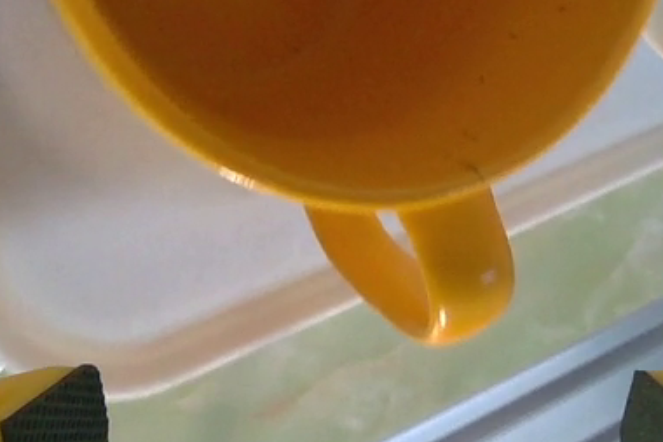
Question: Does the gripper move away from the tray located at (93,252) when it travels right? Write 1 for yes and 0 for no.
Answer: 1

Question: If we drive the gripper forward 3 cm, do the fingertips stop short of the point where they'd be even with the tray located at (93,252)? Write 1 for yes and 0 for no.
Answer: 1

